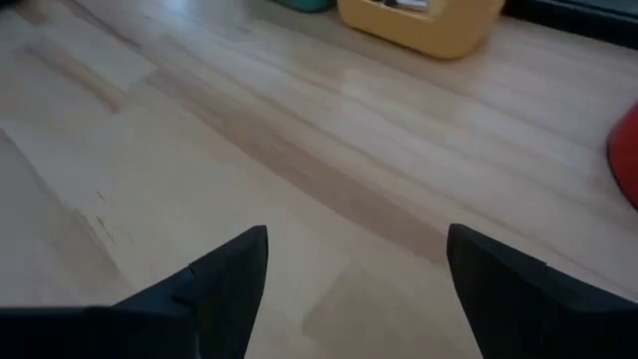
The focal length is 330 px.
Seen from the gripper's frame, the fingertips reach the yellow bin @ (442, 31) by moving 8.4 centimeters to the right, 7.7 centimeters up and 18.6 centimeters forward.
